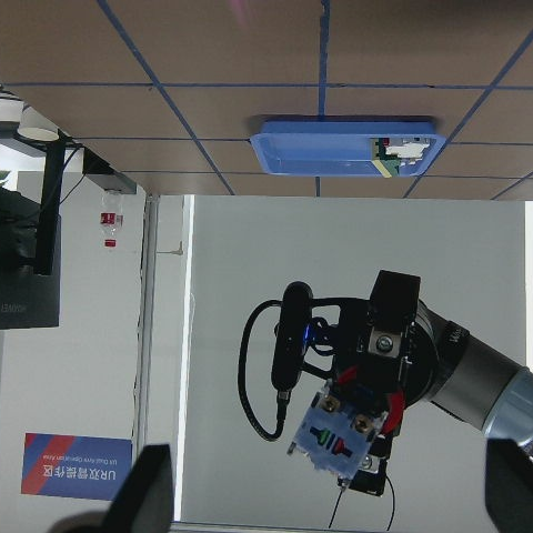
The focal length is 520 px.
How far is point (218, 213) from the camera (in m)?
2.59
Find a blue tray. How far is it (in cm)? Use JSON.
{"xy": [291, 147], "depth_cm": 100.7}
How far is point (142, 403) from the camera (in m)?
1.40
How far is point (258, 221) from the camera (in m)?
2.57
